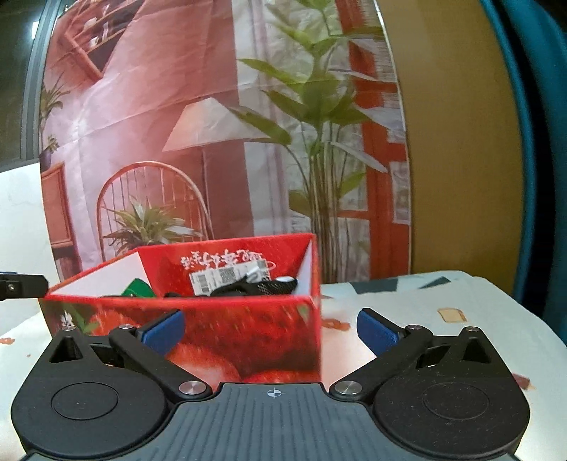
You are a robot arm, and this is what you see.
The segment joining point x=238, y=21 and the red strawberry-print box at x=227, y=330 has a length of 31.7 inches.
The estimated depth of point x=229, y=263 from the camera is 17.2 inches.
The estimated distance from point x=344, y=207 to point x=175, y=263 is 17.1 inches.
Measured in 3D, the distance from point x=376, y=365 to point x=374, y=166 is 25.4 inches.
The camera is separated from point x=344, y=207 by 26.1 inches.
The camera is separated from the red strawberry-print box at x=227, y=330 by 7.4 inches.
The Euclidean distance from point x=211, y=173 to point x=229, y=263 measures 13.9 inches.
